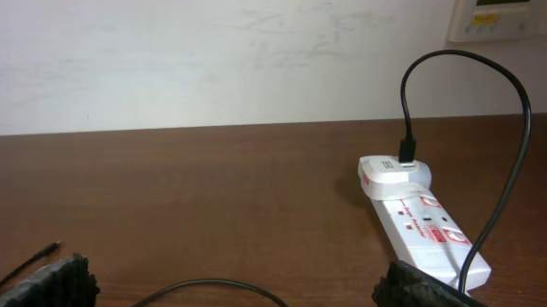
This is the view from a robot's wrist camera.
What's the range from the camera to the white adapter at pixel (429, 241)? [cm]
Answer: 29.3 centimeters.
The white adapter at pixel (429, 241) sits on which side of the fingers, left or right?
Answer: Right.
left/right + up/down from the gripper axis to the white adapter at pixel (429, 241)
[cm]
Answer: Right by 18.0 centimeters and down by 12.1 centimeters.
